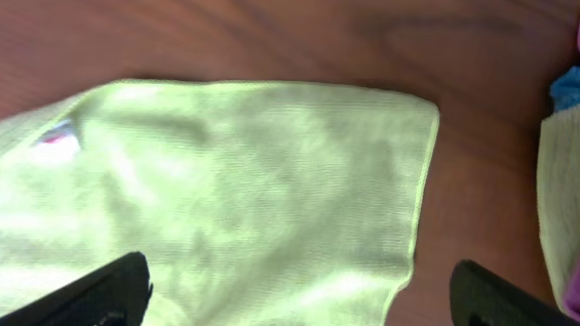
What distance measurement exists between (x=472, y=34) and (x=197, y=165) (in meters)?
0.208

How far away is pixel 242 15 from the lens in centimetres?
22.1

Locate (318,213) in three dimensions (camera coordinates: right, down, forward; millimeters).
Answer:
(19, 34, 222)

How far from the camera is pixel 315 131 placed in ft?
0.737

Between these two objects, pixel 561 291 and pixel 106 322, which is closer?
pixel 106 322

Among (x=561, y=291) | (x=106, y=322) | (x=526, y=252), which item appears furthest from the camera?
(x=526, y=252)

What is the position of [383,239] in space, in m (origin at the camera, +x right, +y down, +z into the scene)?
(0.064, 0.052, 0.225)

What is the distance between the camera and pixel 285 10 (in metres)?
0.221

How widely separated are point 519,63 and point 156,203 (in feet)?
0.881

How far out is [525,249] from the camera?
237 mm

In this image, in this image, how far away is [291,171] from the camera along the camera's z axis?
22.3 centimetres

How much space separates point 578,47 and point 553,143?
0.080 meters

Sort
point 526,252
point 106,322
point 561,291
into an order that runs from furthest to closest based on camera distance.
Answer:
point 526,252 → point 561,291 → point 106,322

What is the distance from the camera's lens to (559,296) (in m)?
0.215

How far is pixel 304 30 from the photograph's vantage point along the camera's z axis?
223 millimetres

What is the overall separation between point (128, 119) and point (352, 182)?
153 millimetres

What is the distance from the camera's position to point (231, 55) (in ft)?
0.729

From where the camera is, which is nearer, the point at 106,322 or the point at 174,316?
the point at 106,322

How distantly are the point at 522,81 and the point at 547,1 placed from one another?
5.8 centimetres

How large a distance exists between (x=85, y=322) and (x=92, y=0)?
22.0 centimetres

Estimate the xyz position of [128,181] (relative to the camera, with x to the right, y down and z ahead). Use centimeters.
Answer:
(-10.6, 1.3, 22.1)

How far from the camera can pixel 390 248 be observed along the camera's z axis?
226 mm
